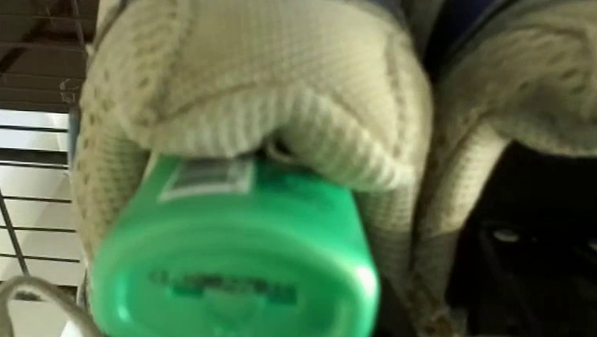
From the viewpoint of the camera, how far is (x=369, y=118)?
0.09m

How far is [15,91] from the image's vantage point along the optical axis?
2.369 feet

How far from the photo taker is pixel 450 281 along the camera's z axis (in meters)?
0.13

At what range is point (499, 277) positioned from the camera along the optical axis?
0.359ft

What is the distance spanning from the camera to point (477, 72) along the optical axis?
10.3 centimetres

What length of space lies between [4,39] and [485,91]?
731 mm

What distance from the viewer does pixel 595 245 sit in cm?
12.3

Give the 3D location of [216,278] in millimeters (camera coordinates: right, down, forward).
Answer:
(-11, 15, 80)

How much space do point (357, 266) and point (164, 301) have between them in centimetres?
2.8

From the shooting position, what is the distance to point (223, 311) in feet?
0.27

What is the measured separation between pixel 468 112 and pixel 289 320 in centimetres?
5.0

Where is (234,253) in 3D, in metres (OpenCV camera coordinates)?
(-0.009, 0.011, 0.078)

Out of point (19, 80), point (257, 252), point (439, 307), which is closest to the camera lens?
point (257, 252)

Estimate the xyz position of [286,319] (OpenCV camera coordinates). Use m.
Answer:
(-0.002, 0.021, 0.082)

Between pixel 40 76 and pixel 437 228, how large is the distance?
0.71 meters

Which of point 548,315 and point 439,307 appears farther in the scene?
point 439,307

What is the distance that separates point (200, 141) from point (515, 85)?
0.177 ft

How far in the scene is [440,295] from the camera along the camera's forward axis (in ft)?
0.41

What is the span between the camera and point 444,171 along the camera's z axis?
110 mm

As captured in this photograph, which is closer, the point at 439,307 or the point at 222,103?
the point at 222,103

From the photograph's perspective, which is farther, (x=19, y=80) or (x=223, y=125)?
(x=19, y=80)

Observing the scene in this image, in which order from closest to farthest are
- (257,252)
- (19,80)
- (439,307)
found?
(257,252), (439,307), (19,80)
